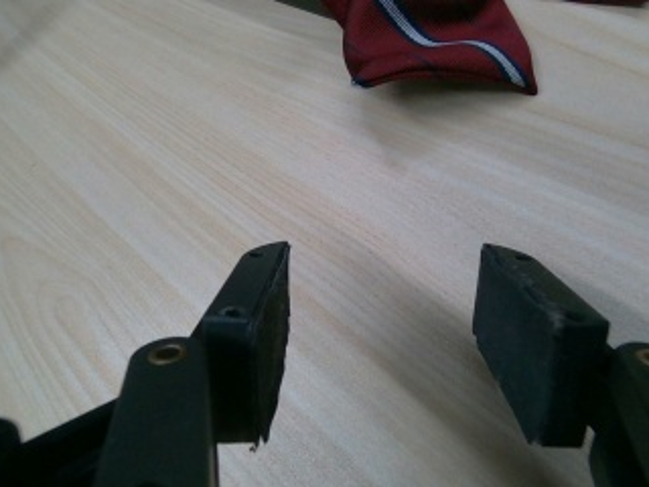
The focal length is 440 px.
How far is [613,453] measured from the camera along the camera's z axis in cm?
6.3

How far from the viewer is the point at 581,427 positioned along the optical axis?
0.232 ft

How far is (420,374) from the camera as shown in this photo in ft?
0.398

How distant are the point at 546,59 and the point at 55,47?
0.813 ft

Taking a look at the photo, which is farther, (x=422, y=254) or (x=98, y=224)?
(x=98, y=224)

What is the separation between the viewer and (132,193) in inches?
7.25

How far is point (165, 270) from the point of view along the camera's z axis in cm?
16.4

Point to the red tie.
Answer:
(439, 39)

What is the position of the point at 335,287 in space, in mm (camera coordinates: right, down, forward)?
(4, 14, 139)

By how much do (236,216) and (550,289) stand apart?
114mm

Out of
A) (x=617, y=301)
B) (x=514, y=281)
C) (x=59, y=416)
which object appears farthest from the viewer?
(x=59, y=416)

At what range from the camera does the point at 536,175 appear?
0.426 feet

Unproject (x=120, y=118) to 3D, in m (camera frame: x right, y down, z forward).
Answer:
(-0.093, -0.057, 0.204)

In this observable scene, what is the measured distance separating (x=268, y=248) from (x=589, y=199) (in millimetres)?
92

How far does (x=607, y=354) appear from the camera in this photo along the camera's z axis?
67mm

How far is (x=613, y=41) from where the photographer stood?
13.7cm

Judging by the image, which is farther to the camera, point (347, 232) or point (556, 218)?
point (347, 232)

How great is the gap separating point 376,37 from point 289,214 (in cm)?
6.5
